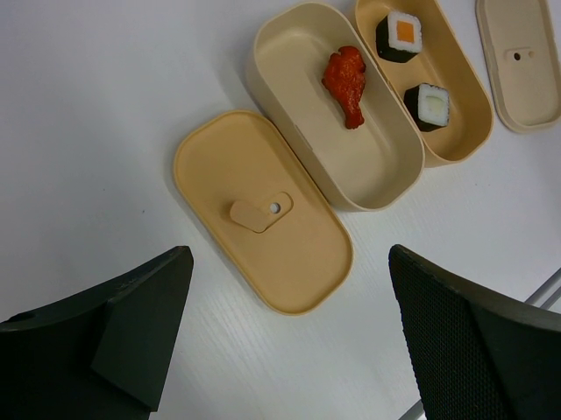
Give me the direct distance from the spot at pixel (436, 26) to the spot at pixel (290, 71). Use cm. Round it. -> Roughly 16cm.
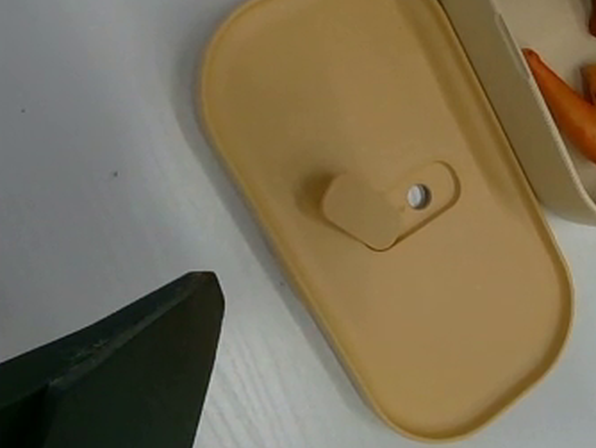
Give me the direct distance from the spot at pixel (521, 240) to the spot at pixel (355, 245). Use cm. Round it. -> Roughly 7cm.
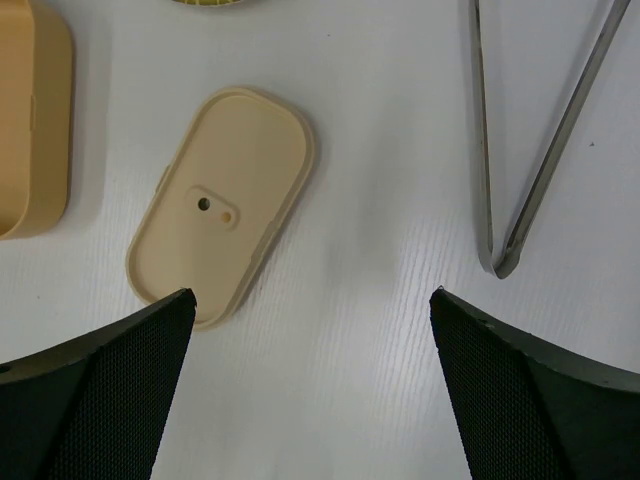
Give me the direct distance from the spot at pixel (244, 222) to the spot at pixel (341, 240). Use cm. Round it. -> Roughly 7cm.
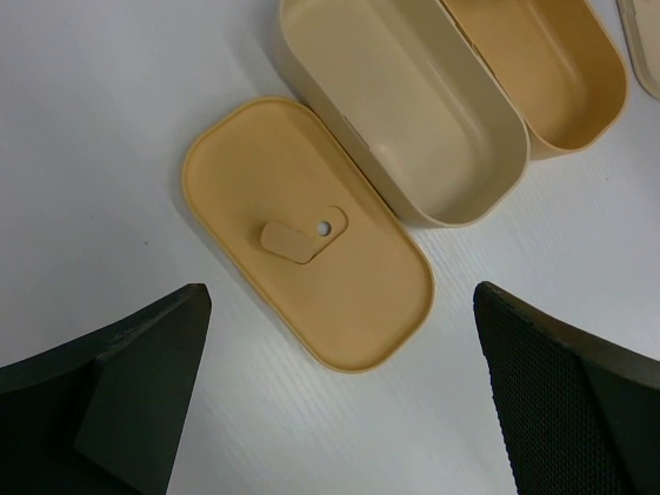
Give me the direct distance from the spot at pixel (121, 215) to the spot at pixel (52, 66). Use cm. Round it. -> Roughly 9cm.
